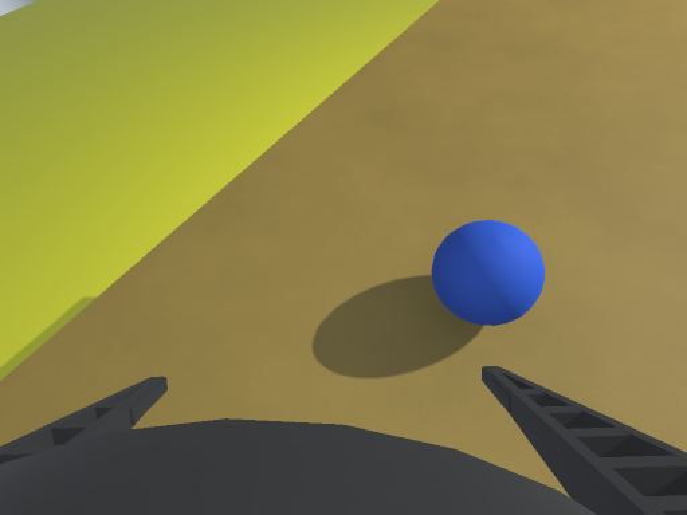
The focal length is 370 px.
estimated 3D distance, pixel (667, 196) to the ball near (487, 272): 13.2 centimeters
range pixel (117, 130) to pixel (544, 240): 225.7 centimeters
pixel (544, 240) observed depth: 17.1 centimeters
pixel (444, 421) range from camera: 12.9 centimeters
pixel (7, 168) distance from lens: 179.4 centimeters
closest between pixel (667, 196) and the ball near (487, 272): The ball near (487, 272)
